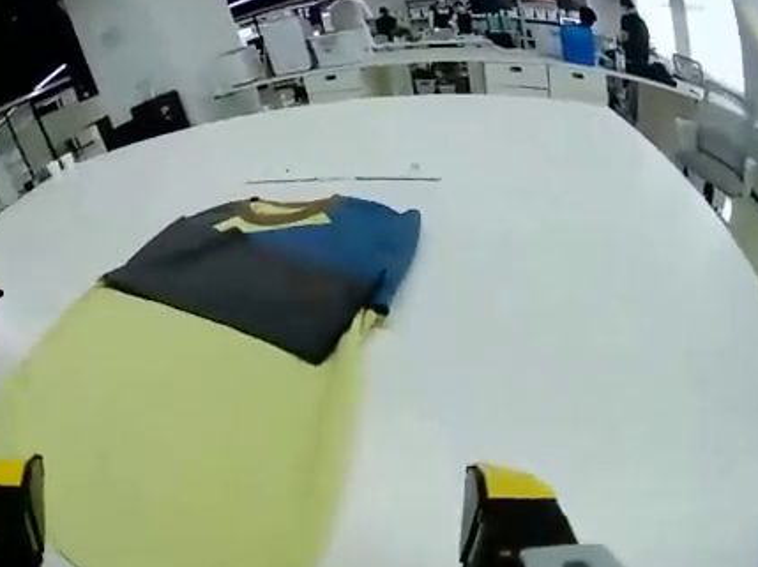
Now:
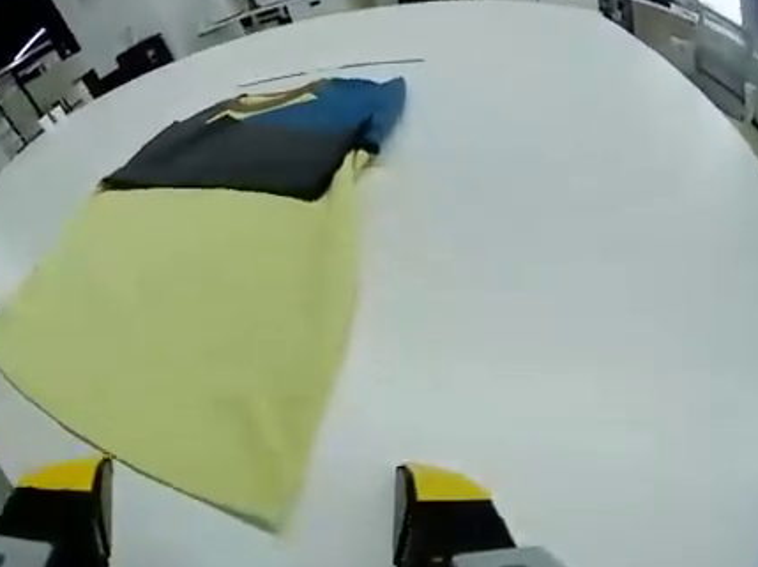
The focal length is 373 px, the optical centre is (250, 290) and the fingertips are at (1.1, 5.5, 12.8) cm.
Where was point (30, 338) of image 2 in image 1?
[18, 434]
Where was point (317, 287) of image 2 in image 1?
[311, 469]
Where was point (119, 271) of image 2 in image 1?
[113, 397]
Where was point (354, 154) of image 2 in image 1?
[363, 314]
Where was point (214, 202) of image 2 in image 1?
[215, 338]
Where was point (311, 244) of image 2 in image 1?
[310, 417]
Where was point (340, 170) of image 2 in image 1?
[347, 332]
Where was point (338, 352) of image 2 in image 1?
[327, 530]
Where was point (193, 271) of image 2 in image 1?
[190, 423]
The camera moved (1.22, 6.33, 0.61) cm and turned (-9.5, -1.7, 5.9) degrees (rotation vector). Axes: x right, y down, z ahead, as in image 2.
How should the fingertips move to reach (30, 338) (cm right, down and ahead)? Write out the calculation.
Same point in image 1: (18, 434)
Lens distortion: too large to triangulate
Depth by eye ≈ 27.2 cm
Right of the camera ≈ -18.4 cm
Down from the camera ≈ 4.0 cm
Offset = (right, down, depth) - fingertips = (-18.4, 4.0, 27.2) - (1.1, 5.5, 12.8) = (-19.5, -1.5, 14.4) cm
Would closing now pinch that exact spot? no
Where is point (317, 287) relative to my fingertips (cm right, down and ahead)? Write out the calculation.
Same point in image 1: (311, 469)
Lens distortion: too large to triangulate
Depth by eye ≈ 18.8 cm
Right of the camera = (x - centre x) * depth / focal length = (317 - 250) * 18.8 / 373 = 3.4 cm
Down from the camera = (y - centre y) * depth / focal length = (287 - 290) * 18.8 / 373 = -0.2 cm
Offset = (right, down, depth) - fingertips = (3.4, -0.2, 18.8) - (1.1, 5.5, 12.8) = (2.3, -5.7, 6.0) cm
Would closing now pinch that exact spot? no
